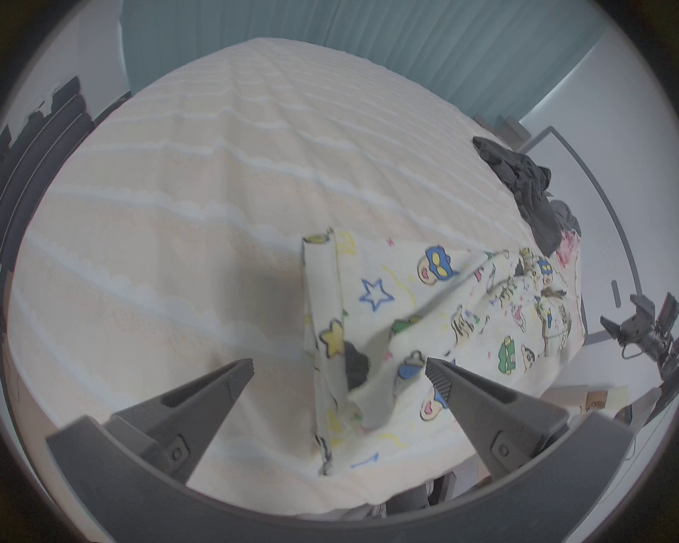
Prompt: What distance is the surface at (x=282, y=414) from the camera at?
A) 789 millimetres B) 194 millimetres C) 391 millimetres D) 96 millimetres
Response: D) 96 millimetres

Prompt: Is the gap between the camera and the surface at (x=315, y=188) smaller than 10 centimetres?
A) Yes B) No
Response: B) No

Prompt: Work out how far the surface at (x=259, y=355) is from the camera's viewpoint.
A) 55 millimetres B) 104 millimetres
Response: B) 104 millimetres

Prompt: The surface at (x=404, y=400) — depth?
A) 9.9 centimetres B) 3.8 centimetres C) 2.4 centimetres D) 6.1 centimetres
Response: A) 9.9 centimetres

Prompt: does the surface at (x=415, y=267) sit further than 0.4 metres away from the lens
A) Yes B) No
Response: B) No

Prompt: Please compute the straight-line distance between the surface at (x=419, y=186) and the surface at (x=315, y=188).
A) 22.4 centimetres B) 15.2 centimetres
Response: B) 15.2 centimetres

